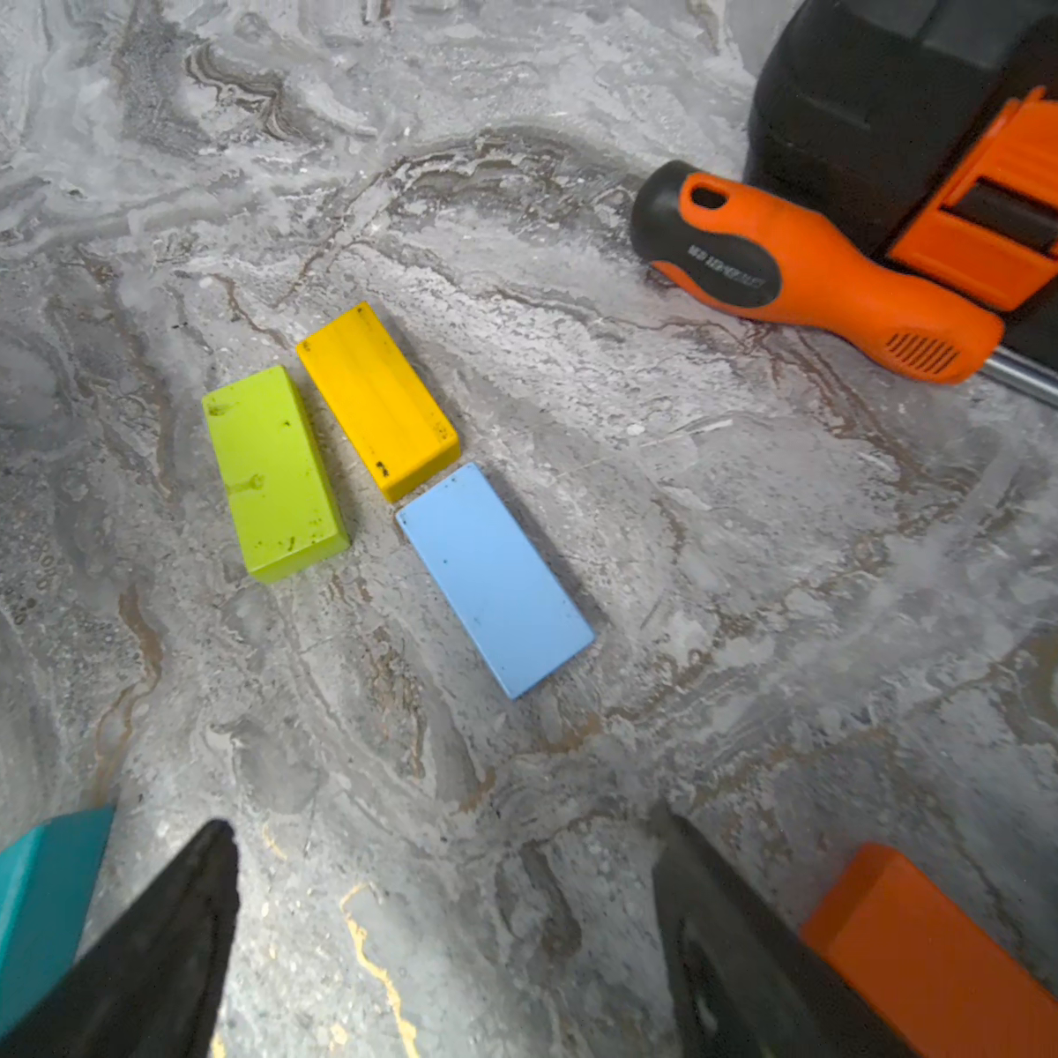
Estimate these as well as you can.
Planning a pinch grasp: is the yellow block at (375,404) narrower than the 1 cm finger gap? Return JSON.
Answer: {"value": false}
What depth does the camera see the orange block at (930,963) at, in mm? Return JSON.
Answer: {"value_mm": 132}
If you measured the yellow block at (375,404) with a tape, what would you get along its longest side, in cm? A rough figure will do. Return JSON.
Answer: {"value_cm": 6}
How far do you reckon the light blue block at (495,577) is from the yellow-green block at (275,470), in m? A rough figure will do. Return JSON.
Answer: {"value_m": 0.07}
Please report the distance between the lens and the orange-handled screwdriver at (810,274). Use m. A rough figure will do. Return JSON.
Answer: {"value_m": 0.18}
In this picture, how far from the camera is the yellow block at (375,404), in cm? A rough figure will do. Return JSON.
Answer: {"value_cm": 19}
